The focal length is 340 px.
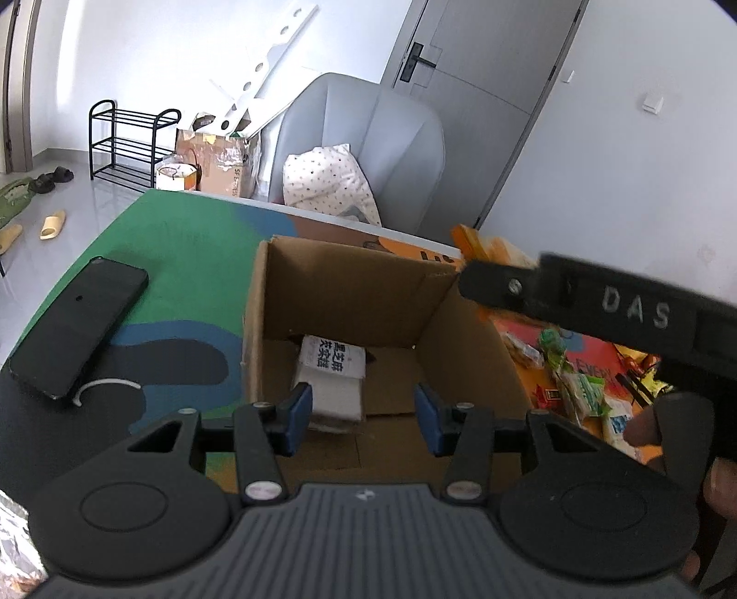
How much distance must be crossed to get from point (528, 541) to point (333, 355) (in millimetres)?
210

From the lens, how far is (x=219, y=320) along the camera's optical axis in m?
0.29

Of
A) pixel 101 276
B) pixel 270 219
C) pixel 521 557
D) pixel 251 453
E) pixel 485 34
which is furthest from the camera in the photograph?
pixel 485 34

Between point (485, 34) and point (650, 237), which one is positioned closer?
point (650, 237)

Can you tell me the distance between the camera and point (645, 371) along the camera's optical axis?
442 millimetres

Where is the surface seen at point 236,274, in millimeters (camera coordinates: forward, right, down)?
(338, -132, -36)

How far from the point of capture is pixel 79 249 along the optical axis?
1182 mm

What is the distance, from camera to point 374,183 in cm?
97.3

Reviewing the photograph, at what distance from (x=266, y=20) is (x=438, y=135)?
49.51 inches

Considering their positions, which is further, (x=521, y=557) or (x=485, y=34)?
(x=485, y=34)

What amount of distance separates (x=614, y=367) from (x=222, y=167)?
171.8 centimetres

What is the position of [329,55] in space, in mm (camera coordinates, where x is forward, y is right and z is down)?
(1399, -177, -1292)

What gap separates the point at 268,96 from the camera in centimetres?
151.4

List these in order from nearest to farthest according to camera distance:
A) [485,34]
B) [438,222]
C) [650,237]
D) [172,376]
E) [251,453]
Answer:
[251,453], [172,376], [650,237], [485,34], [438,222]

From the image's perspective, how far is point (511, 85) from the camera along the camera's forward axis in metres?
1.46

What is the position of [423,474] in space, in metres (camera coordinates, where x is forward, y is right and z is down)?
(0.231, 0.044, 0.122)

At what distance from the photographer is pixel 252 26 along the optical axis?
124.4 cm

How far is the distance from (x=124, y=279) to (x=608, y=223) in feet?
4.54

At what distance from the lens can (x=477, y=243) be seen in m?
0.15

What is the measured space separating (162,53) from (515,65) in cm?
196.2

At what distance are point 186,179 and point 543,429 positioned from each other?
5.604ft

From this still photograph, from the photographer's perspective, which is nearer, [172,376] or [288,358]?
[172,376]

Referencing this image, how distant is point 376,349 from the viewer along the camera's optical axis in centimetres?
30.7
